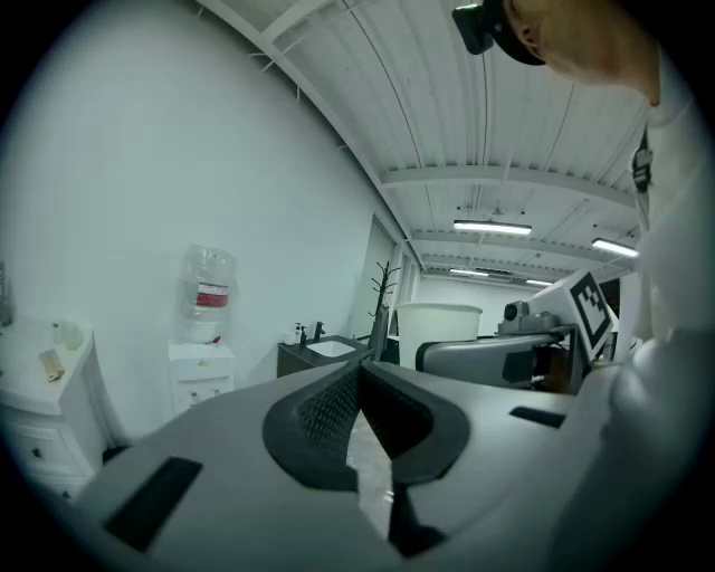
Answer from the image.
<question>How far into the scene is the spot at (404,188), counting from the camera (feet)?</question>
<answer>around 7.3 feet</answer>
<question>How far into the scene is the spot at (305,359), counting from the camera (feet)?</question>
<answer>around 3.4 feet</answer>
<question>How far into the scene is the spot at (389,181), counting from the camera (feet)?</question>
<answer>around 6.4 feet</answer>
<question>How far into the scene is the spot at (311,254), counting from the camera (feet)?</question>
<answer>around 4.7 feet</answer>
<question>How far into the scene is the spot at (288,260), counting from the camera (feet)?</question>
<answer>around 4.0 feet</answer>
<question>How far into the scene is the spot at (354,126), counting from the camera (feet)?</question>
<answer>around 4.4 feet</answer>
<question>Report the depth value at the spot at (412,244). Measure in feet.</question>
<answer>around 12.6 feet</answer>
